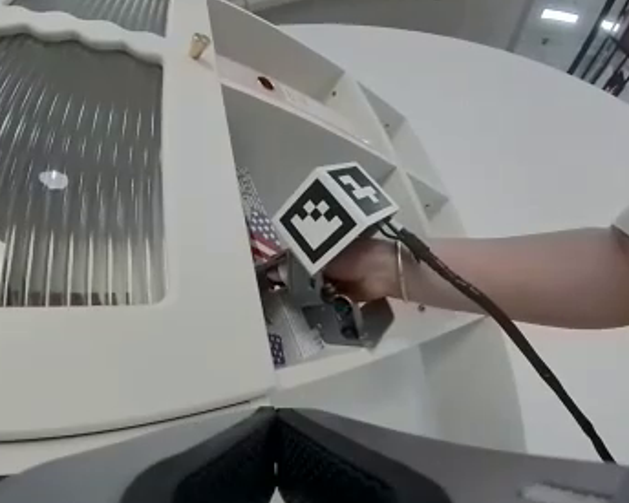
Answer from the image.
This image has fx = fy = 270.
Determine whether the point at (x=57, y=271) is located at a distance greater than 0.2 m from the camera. no
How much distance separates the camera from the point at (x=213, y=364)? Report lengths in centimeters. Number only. 14
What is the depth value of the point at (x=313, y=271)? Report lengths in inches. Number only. 9
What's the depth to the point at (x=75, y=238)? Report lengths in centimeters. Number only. 12
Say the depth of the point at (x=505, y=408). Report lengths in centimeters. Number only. 59
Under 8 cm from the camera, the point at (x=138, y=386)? no
